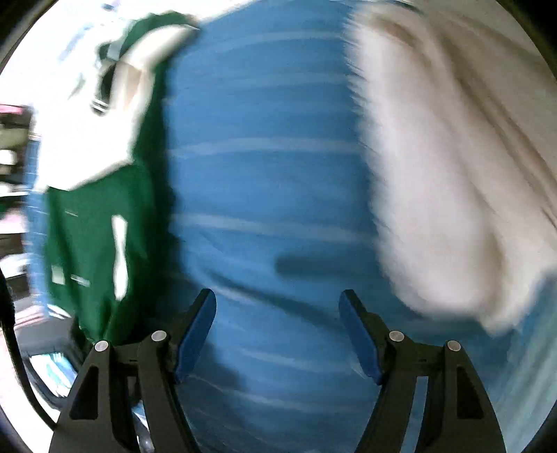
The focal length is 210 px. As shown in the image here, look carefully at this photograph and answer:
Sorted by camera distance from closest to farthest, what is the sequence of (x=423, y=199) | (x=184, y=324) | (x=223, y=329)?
1. (x=184, y=324)
2. (x=423, y=199)
3. (x=223, y=329)

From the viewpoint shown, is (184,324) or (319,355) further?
(319,355)

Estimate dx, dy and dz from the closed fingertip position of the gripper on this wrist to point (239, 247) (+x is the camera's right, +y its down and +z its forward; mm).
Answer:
(-29, -29, 22)

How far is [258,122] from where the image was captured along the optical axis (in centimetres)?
13.9

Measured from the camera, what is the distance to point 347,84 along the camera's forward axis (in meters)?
0.118

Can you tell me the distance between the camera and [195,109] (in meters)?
0.152

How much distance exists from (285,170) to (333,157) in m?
0.033

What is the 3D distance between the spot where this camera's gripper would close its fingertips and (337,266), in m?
0.041

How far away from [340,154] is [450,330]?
15.6 centimetres

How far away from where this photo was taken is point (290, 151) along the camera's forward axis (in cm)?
13.5

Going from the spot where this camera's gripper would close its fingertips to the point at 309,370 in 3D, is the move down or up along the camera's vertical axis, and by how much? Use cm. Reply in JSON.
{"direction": "down", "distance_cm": 7.0}

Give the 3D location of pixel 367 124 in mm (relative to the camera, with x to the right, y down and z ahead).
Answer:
(58, -73, 119)

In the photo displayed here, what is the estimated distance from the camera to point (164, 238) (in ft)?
0.564

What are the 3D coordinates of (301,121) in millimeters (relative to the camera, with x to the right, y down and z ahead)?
(16, -78, 131)

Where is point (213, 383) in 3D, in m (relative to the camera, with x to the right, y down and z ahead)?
(-0.064, 0.143, 0.164)

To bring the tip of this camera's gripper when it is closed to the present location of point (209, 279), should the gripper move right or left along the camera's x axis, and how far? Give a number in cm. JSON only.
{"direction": "left", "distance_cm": 5.6}

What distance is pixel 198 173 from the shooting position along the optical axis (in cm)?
15.6

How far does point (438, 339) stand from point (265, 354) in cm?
14.0

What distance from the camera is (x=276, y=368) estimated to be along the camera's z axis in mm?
150

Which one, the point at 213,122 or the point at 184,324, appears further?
the point at 213,122

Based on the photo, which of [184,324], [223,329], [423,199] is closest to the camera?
[184,324]

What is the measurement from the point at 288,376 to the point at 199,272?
112 mm

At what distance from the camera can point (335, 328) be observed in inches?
5.39

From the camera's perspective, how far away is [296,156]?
134 millimetres

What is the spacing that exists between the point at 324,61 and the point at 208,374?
0.289m

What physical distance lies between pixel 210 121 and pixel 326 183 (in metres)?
0.106
